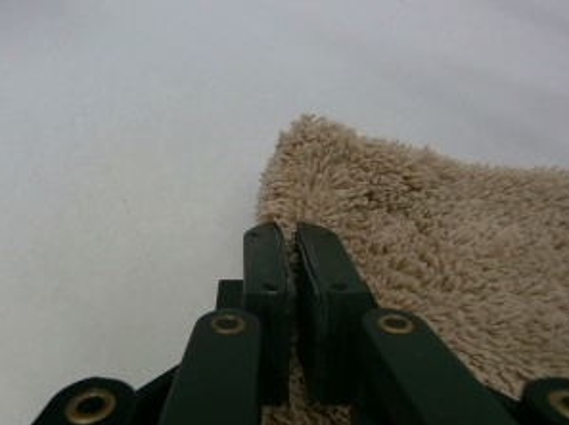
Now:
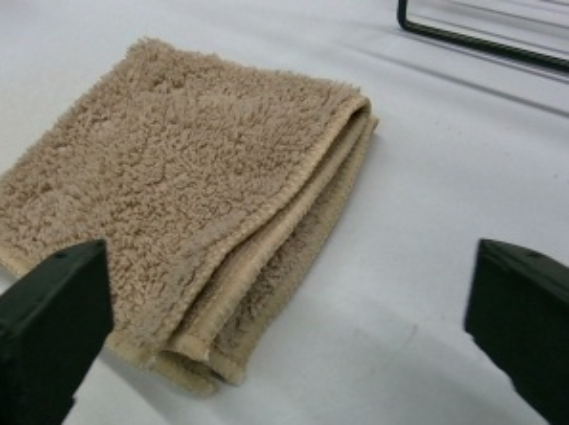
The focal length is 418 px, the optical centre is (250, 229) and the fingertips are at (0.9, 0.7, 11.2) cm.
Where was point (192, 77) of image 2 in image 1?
[419, 197]
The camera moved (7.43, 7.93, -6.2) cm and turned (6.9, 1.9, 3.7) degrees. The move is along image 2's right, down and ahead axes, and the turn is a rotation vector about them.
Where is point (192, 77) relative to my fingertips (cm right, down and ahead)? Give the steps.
Match in image 1: (419, 197)
Lens distortion: small
With the camera's turn undone = (419, 197) rotated by (-6.9, -1.9, -3.7) degrees = (402, 237)
Shift in x = 402 - 192 = 210 px
Pixels from centre = 402 - 250 = 152 px
Depth = (focal length × move right - pixels from centre × move ahead) / shift = (418 × 7.43 - 152 × (-6.2)) / 210 = (3105.74 - (-942.4)) / 210 = 4048.14 / 210 = 19.3 cm
Right of the camera = (x - centre x) × depth / focal length = (192 - 250) × 19.3 / 418 = -2.7 cm
Down from the camera = (y - centre y) × depth / focal length = (77 - 229) × 19.3 / 418 = -7.0 cm
From the fingertips = (right, down, depth) - fingertips = (-2.7, -7.0, 19.3) - (0.9, 0.7, 11.2) = (-3.6, -7.7, 8.1) cm
Between the fingers? no
